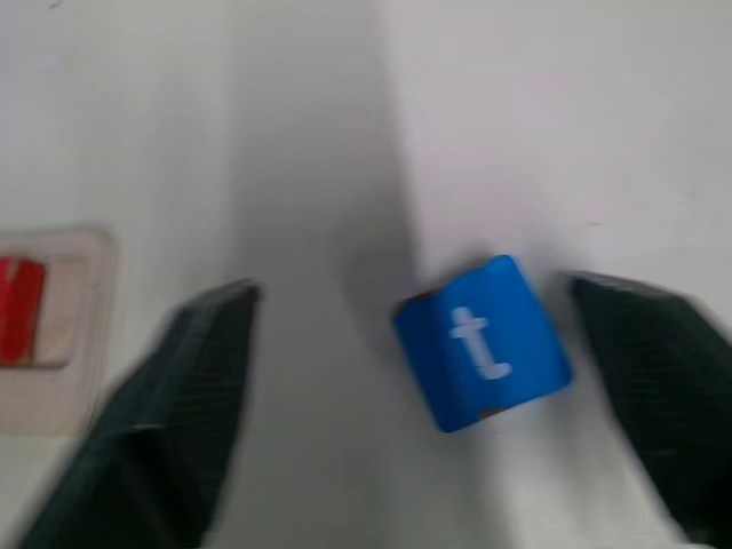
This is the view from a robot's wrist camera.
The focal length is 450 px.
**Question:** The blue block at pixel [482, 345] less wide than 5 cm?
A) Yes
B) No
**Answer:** A) Yes

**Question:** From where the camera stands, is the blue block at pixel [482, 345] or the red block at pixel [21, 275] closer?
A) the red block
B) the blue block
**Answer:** B) the blue block

